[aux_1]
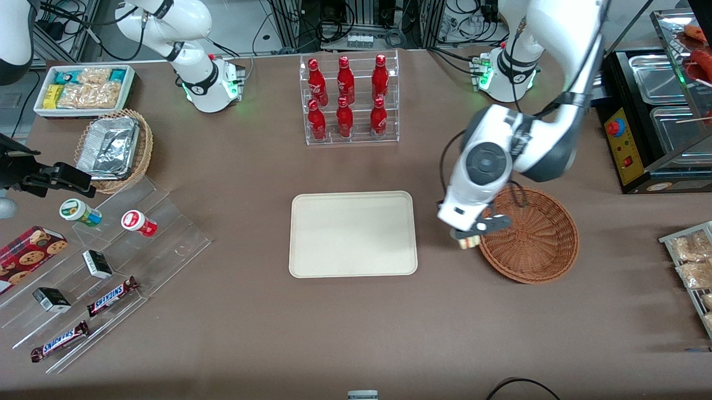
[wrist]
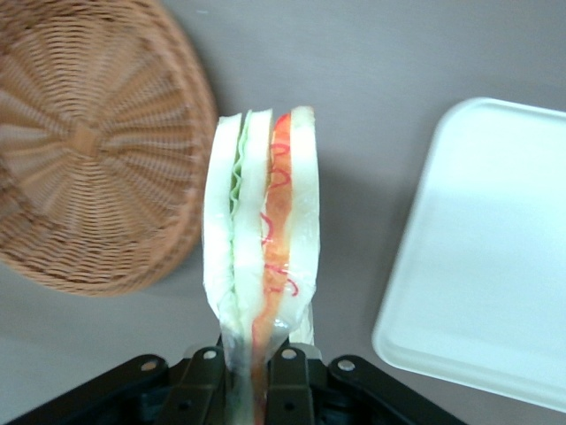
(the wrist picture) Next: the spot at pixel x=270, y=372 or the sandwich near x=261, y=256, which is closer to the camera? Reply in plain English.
Closer: the spot at pixel x=270, y=372
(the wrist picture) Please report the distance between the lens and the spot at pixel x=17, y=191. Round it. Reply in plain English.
I'd estimate 36 cm.
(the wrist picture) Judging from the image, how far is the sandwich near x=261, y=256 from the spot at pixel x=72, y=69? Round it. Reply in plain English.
Just about 31 cm.
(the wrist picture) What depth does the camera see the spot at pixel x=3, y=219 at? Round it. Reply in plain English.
I'd say 35 cm.
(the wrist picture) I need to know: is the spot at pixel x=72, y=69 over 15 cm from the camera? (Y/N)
Y
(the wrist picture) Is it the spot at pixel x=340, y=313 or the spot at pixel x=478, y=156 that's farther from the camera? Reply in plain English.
The farther one is the spot at pixel x=340, y=313.
